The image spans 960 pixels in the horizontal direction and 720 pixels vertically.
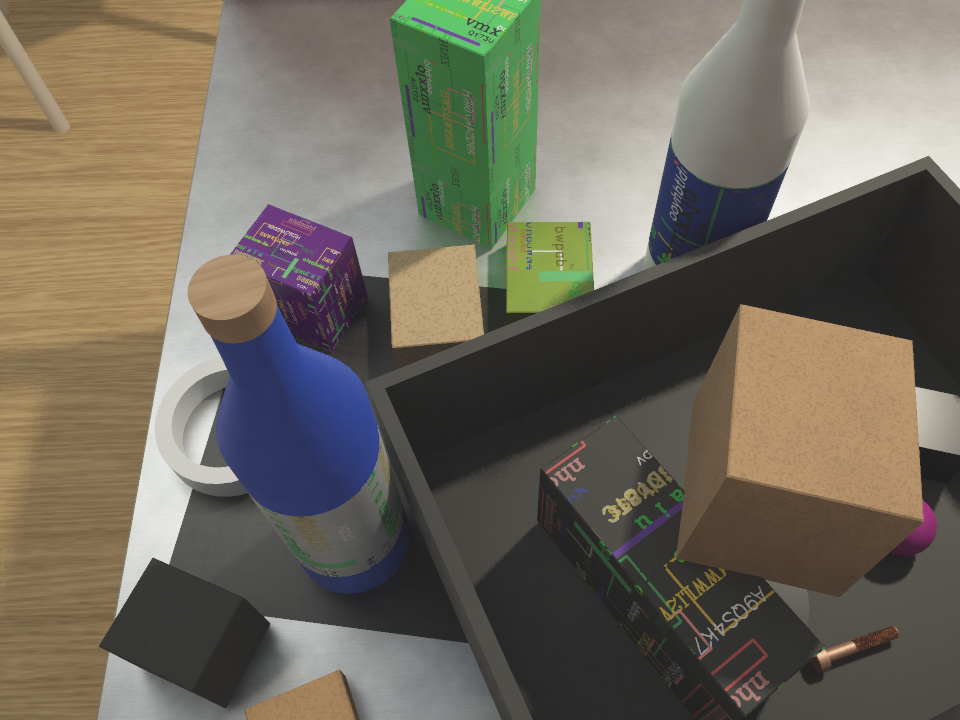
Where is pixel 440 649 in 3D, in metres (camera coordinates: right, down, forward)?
(-0.025, 0.183, 0.562)

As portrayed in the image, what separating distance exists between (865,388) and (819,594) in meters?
0.19

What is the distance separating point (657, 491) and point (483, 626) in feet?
0.42

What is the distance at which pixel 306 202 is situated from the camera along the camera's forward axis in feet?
2.44

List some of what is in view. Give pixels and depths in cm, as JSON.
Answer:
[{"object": "bottle", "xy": [300, 435], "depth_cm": 40.1}]

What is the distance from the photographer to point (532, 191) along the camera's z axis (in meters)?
0.74

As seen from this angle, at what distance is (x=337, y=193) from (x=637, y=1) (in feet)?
1.16

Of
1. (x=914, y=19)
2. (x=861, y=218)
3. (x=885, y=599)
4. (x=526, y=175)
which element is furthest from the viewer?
(x=914, y=19)

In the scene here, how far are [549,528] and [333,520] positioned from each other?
16.7 cm

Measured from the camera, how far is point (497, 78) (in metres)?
0.57

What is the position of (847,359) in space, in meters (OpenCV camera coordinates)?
(0.184, 0.000, 0.445)

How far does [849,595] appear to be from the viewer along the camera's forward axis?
1.856 feet

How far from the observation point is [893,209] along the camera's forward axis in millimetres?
614

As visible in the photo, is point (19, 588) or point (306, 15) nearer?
point (306, 15)

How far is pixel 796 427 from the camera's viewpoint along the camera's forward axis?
0.42 meters

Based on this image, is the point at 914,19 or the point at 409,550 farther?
the point at 914,19

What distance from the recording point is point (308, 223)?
63.2 centimetres

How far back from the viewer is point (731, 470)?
0.41 meters
